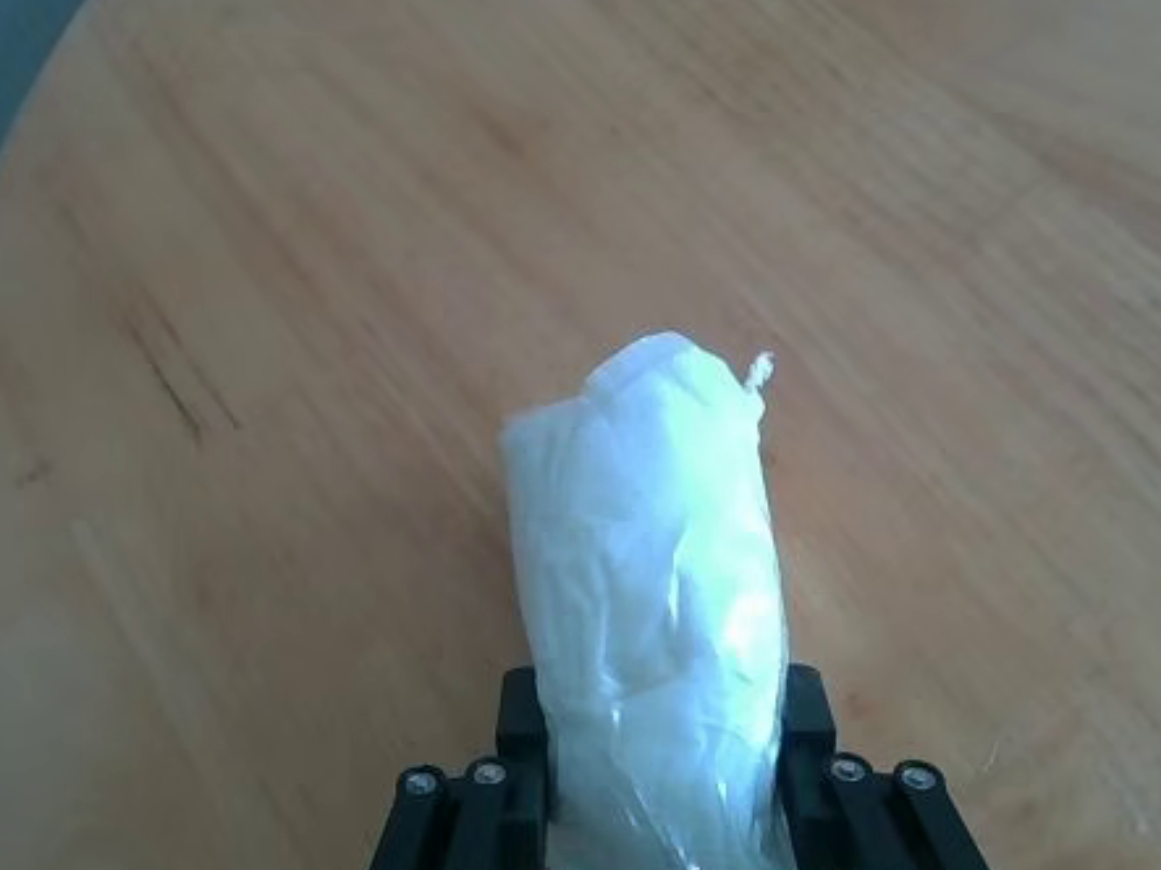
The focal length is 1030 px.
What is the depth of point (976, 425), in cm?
21.2
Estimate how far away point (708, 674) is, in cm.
14.4
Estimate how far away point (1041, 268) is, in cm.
22.5
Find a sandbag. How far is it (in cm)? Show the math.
Position in the image: (648, 567)
Edge pixels: (521, 621), (783, 605)
Apparent size = √((783 - 521)² + (621 - 605)²) = 262 px
True size ≈ 4.0 cm
Depth = focal length · true size / apparent size = 1030 · 4.0 / 262 = 15.7 cm
